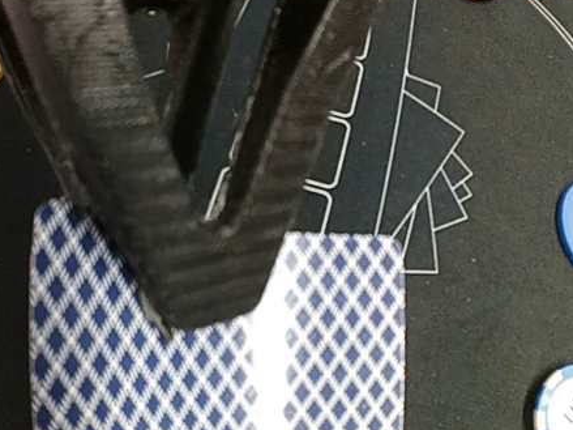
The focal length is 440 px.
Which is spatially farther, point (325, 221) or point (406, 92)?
point (406, 92)

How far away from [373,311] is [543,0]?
27.6 cm

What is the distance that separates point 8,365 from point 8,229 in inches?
2.33

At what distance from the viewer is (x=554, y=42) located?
221 mm

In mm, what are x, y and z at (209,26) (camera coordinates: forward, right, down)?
(93, -17, -43)

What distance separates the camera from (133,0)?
0.083 m

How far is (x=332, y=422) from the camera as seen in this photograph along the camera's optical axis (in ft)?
0.206

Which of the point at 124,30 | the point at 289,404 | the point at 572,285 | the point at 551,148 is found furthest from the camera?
the point at 551,148

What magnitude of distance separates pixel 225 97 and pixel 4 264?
0.122m

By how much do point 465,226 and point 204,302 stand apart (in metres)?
0.147

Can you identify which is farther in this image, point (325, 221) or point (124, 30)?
point (325, 221)

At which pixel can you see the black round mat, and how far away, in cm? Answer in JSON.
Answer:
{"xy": [478, 313], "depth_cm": 16.4}

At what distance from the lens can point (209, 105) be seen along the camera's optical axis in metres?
0.096

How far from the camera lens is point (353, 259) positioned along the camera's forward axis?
70 millimetres

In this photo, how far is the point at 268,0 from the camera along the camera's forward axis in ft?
0.701

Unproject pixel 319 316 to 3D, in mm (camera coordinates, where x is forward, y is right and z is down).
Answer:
(66, 5, 15)

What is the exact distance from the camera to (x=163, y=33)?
0.669ft

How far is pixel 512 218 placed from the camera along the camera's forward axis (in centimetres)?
17.9
